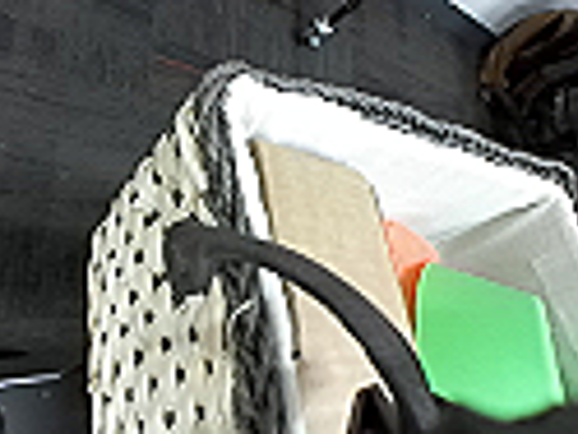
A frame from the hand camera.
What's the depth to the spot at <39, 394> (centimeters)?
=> 43.9cm
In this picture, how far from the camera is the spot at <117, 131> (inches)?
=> 32.2in
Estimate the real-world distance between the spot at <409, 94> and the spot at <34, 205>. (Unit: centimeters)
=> 116.5cm
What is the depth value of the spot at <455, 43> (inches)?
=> 67.0in
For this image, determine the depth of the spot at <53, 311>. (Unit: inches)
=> 27.2in
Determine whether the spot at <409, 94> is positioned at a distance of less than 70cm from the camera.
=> No
